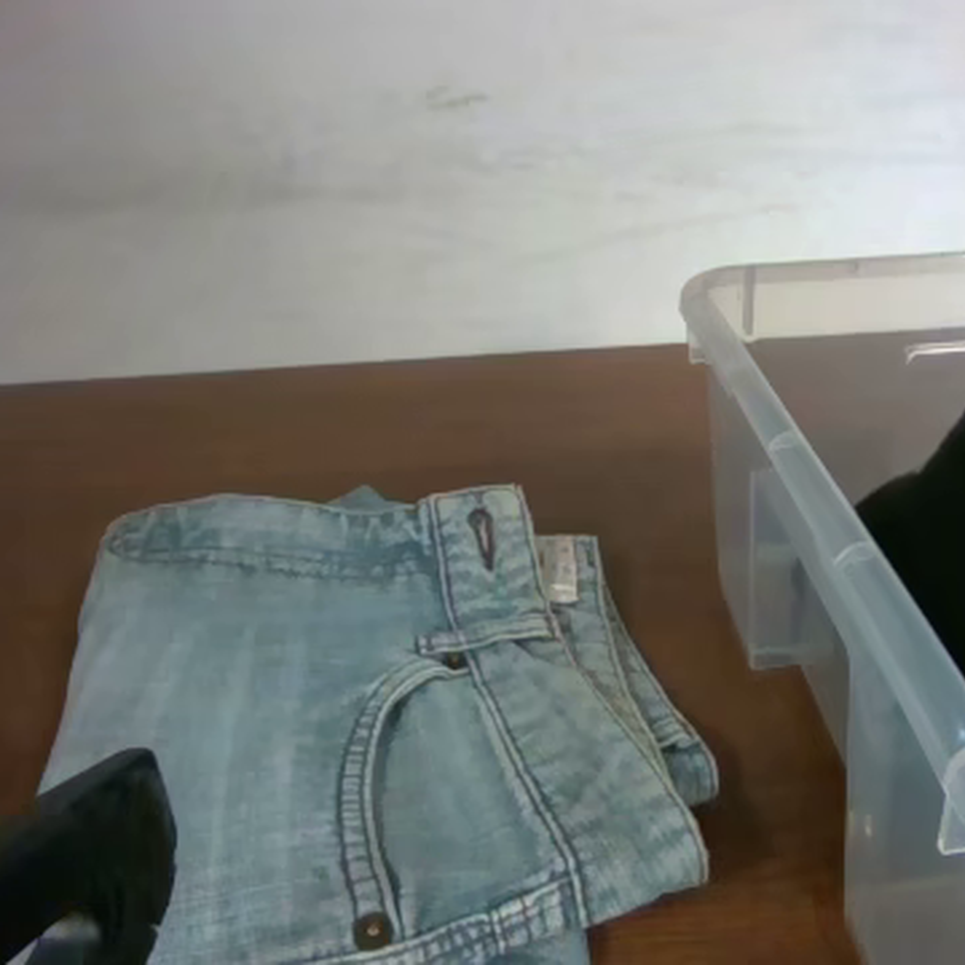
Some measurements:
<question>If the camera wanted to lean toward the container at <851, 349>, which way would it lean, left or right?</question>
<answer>Right.</answer>
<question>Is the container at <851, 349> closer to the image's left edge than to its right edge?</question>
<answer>No.</answer>
